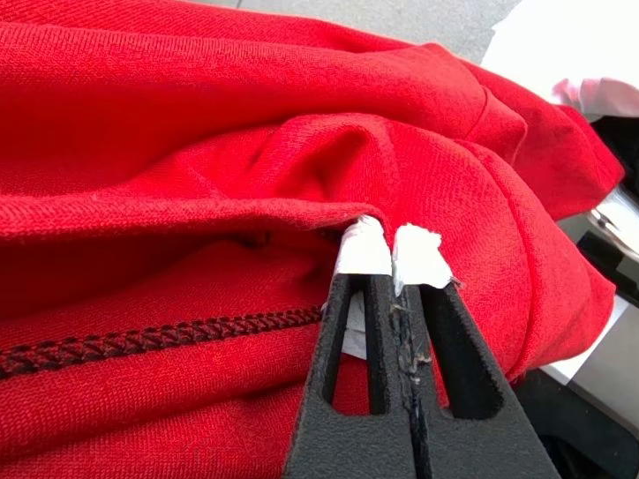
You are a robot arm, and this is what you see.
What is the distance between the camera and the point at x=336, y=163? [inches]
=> 5.9 inches
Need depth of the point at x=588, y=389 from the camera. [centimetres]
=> 51.7 centimetres
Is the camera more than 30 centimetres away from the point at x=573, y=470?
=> yep
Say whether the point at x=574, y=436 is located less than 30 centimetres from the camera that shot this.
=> nope
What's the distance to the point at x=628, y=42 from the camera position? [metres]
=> 0.394 metres
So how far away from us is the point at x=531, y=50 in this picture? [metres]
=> 0.427 metres
